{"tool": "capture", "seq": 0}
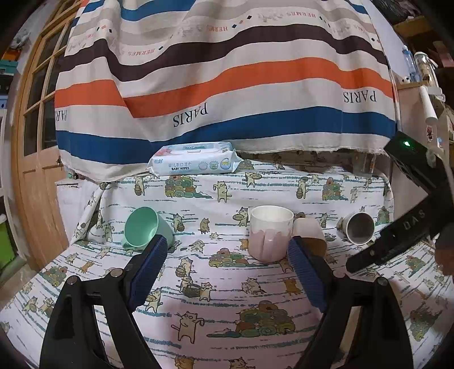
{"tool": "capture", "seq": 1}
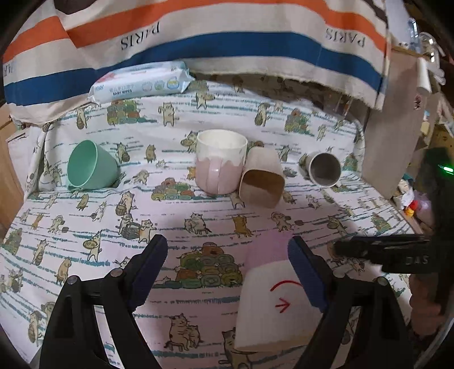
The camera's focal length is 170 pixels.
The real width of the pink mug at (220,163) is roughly 8 centimetres.
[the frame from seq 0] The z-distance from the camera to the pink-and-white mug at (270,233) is 28 centimetres.
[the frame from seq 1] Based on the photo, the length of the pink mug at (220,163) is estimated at 12 centimetres.
